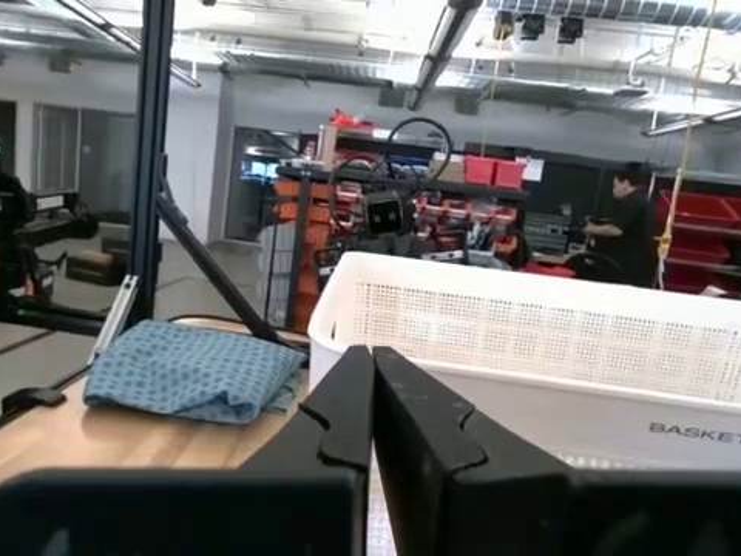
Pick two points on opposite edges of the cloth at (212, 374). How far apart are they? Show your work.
Physical span ≈ 23.5 cm
Edges: (98, 360), (297, 386)
Apparent span = √((297 - 98)² + (386 - 360)²) = 201 px
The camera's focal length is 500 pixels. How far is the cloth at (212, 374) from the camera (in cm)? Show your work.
Distance from the camera = focal length · physical span / apparent span = 500 · 23.5 / 201 = 58.5 cm
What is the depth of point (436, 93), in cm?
416.3
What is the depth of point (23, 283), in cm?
78.0
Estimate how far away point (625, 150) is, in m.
4.06
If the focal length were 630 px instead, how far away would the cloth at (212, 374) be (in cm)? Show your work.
Distance from the camera = focal length · physical span / apparent span = 630 · 23.5 / 201 = 73.7 cm
